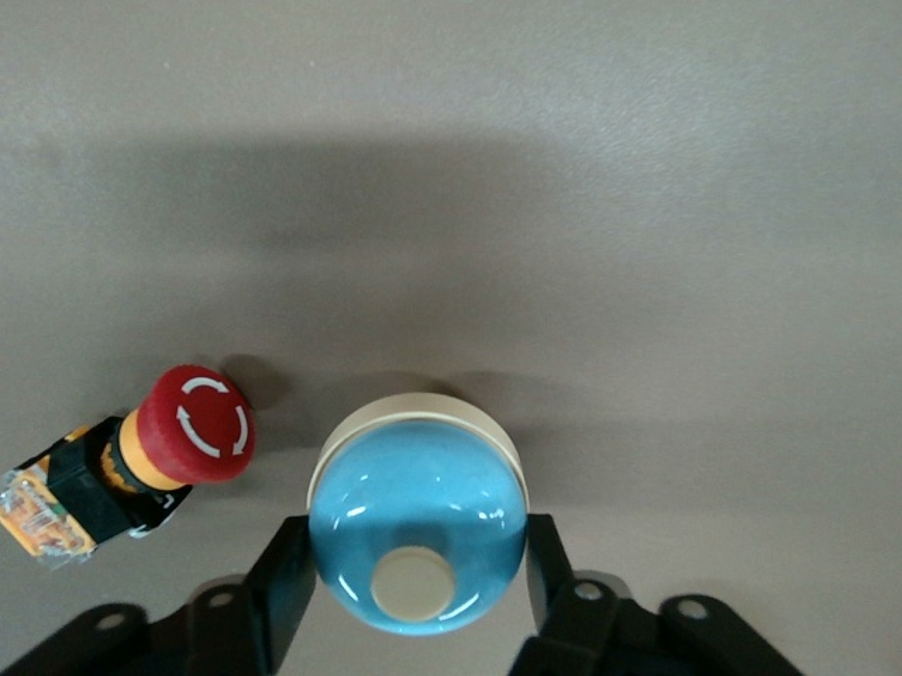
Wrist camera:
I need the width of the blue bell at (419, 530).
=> 6 cm
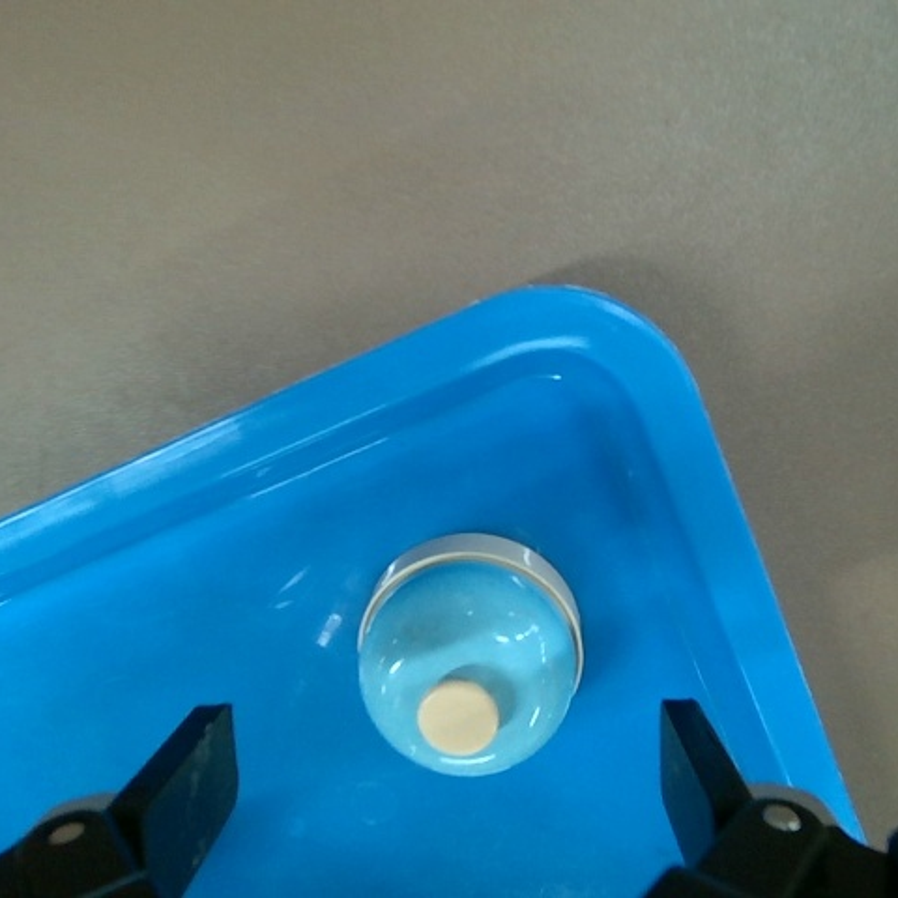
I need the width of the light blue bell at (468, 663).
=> 6 cm
